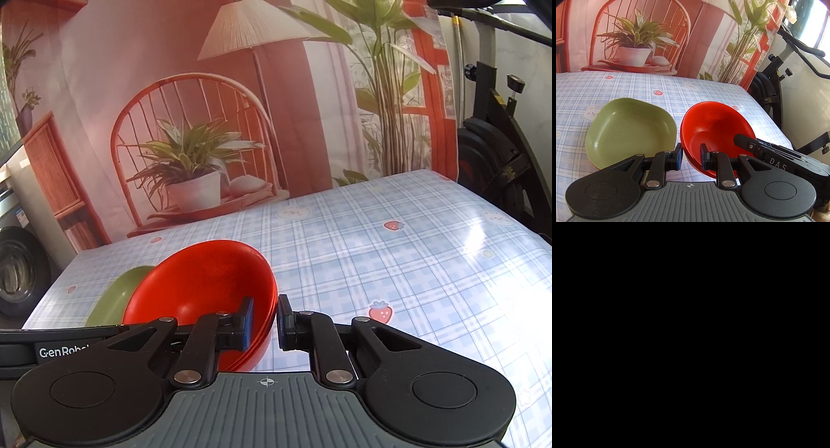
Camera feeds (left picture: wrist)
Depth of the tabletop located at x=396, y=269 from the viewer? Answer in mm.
272

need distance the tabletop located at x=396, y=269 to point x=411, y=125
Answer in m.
0.446

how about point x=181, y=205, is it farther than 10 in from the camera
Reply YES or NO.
YES

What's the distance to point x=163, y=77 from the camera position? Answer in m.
0.455

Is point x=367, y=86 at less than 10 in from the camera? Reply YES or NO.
NO

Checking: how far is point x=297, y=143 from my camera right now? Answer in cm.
56.4

